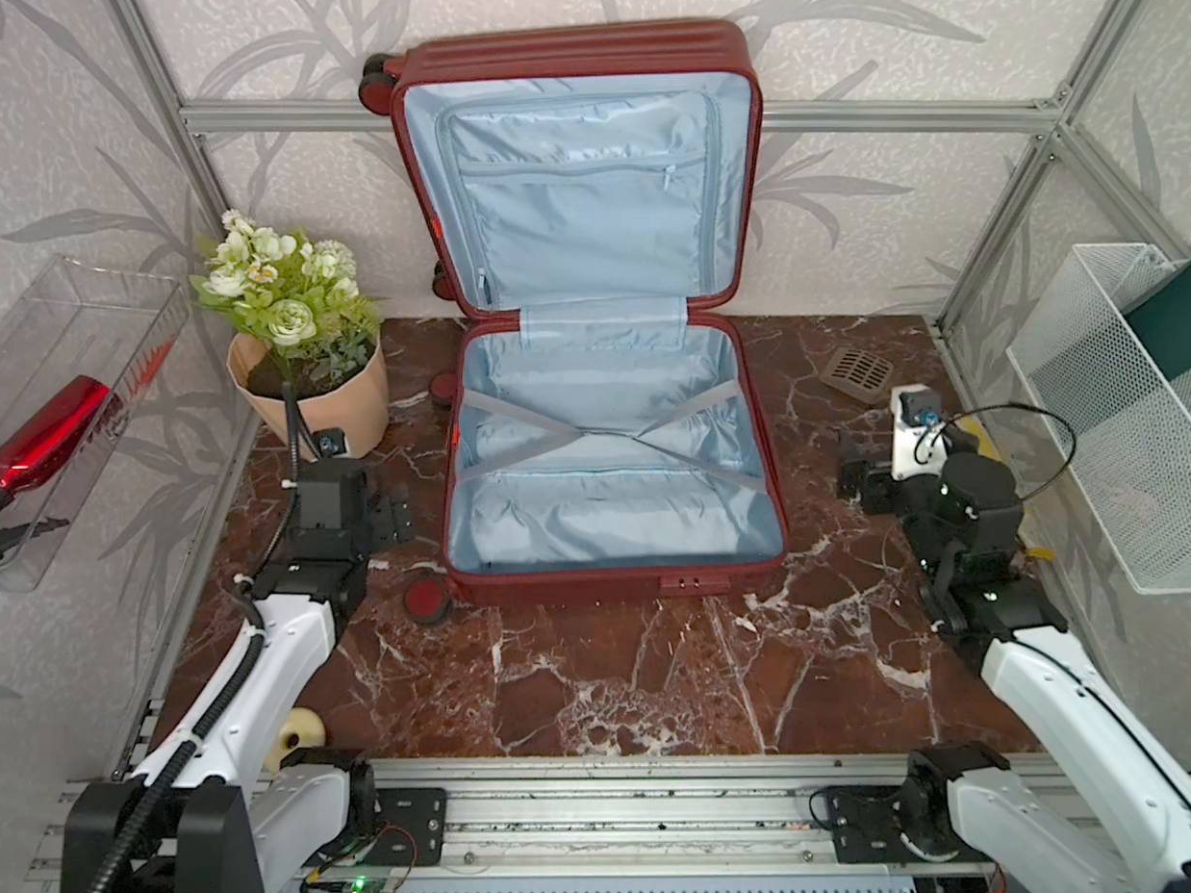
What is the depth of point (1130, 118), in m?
0.88
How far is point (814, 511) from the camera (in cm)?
99.8
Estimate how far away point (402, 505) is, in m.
0.81
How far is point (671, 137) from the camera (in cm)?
83.9
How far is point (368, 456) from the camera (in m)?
1.06
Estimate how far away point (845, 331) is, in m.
1.22
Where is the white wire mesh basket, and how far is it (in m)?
(1184, 448), 0.646 m
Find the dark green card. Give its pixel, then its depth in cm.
(1186, 318), 74.4 cm
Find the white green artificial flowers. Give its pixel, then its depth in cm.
(330, 321), 98.0 cm
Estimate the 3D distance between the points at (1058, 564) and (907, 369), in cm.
35.4
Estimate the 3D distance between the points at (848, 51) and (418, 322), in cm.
78.3
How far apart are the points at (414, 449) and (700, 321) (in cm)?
47.5
